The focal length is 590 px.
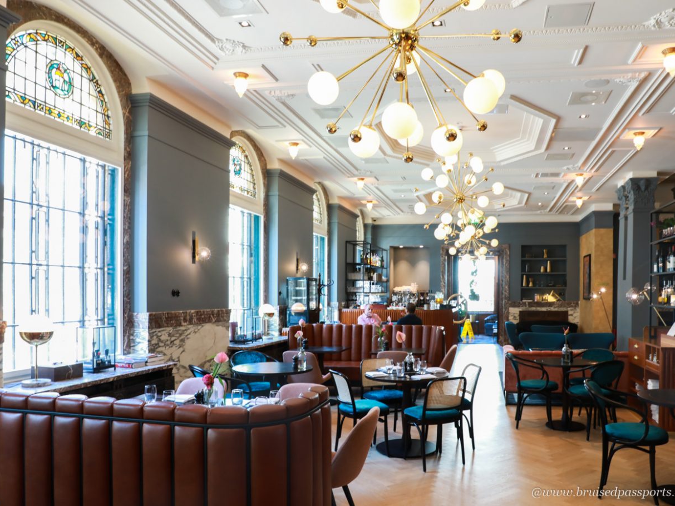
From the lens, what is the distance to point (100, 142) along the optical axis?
6405 millimetres

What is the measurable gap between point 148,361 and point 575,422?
17.9 ft

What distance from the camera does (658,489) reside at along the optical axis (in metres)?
5.11

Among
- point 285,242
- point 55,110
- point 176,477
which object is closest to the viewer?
point 176,477

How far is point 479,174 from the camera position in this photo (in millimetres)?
12319

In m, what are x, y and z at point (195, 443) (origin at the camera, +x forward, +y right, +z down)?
(3.14, -0.76, 1.02)

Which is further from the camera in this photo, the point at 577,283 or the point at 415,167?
the point at 577,283

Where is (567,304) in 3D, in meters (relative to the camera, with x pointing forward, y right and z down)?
(18.70, 7.22, 1.62)

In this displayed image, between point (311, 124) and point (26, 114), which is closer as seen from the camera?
point (26, 114)

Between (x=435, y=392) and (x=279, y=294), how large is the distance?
5.93 meters

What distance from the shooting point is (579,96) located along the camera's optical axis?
7192 millimetres

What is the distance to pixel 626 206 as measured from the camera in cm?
1183

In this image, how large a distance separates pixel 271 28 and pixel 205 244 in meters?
3.63

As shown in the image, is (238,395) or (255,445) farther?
(238,395)

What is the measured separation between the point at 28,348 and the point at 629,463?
5915 millimetres

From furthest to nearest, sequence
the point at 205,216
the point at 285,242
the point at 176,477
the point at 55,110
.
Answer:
the point at 285,242
the point at 205,216
the point at 55,110
the point at 176,477

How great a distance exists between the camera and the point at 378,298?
19269mm

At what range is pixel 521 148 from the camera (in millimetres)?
10324

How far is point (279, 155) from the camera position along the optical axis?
11197 millimetres

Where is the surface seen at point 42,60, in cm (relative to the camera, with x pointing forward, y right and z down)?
(554, -280, -183)

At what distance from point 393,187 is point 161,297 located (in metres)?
8.10

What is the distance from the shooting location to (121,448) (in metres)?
3.23

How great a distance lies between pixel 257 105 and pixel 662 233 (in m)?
6.95
